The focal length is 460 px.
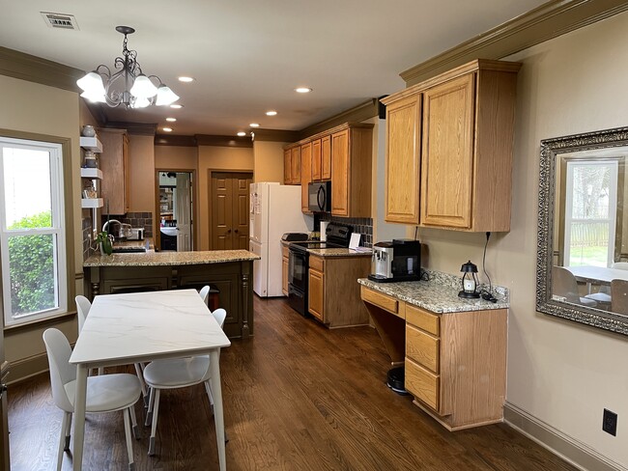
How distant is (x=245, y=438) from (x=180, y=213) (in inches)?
287

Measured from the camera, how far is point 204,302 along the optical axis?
3307mm

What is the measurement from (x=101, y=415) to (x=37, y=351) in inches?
46.7

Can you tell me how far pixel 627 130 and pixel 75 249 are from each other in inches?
169

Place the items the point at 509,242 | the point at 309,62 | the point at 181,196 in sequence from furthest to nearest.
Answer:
the point at 181,196 > the point at 309,62 > the point at 509,242

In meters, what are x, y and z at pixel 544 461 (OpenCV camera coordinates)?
(1.33, 1.31, 2.63)

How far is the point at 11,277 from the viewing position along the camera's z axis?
3.78m

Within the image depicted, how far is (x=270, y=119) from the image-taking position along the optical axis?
21.1ft

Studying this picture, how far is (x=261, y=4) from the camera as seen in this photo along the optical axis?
267 cm

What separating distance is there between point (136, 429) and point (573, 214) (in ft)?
9.70

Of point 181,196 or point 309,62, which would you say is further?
point 181,196

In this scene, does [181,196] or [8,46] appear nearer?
[8,46]

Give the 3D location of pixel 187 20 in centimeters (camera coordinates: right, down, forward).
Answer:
(-81, -138, 292)

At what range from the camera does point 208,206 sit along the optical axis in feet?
26.9

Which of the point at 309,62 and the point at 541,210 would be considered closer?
the point at 541,210

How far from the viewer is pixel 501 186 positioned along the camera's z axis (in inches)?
117

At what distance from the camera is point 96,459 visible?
102 inches

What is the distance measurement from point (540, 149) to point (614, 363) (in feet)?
4.18

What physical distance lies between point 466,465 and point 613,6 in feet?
8.47

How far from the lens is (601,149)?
2.38 metres

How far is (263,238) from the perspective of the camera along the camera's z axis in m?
6.70

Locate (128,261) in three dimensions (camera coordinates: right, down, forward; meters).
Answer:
(-1.80, 0.25, 4.43)

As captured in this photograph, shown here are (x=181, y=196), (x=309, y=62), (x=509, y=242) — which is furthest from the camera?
(x=181, y=196)
